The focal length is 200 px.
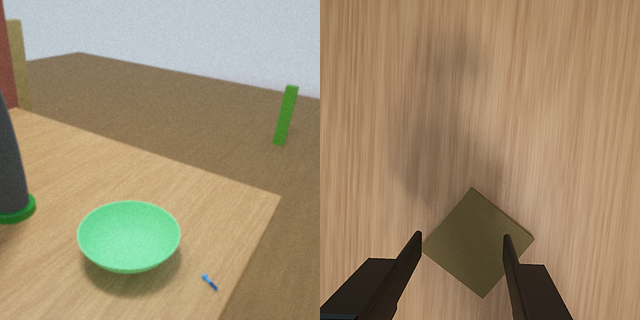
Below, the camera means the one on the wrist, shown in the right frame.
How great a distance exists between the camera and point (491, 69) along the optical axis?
0.659 ft

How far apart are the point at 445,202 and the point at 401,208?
0.05m

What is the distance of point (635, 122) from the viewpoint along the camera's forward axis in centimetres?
20.4

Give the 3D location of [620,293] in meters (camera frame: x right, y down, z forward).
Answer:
(0.152, 0.144, 0.218)

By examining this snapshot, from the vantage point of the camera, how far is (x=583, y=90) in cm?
20.2

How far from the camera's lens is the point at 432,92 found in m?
0.20

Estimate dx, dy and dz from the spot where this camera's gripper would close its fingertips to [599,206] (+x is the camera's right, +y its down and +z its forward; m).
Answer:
(0.138, -0.018, 0.056)

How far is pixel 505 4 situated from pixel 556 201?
203mm

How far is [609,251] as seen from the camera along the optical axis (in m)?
0.21

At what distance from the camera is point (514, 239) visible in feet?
0.67

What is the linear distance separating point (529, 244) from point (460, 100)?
6.39 inches

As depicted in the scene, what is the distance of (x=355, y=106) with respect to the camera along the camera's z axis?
205 mm

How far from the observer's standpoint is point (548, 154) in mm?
207

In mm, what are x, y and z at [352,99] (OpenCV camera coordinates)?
(-129, -62, 204)

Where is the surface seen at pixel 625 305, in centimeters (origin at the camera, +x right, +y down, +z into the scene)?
(15.9, 15.9, 21.9)

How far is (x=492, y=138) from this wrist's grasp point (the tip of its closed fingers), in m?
0.10

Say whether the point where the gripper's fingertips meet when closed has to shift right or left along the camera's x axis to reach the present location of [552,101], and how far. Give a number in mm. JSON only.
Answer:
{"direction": "right", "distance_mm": 86}

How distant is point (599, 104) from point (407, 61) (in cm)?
19.7

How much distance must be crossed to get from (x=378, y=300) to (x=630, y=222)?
23.7 centimetres

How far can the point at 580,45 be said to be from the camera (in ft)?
0.65

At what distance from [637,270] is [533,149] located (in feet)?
0.56
